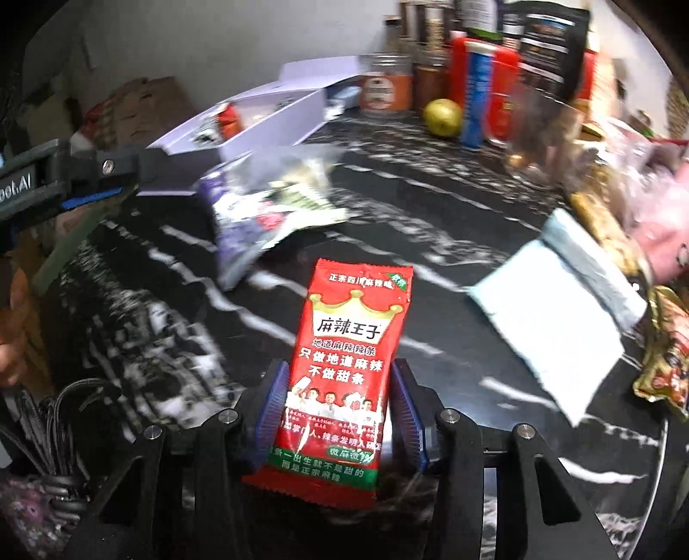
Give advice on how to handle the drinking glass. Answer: Grip it gently but securely around its sides, since it could break if squeezed or dropped.
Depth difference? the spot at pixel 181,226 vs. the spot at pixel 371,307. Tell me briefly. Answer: The gap is 11.0 centimetres.
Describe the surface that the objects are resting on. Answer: black marble-patterned tabletop with white veins
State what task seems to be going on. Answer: picking up a packaged snack with a gripper
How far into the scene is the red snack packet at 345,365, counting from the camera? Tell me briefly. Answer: It's 10.6 centimetres away.
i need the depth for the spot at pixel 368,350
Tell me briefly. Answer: 10.6 centimetres.
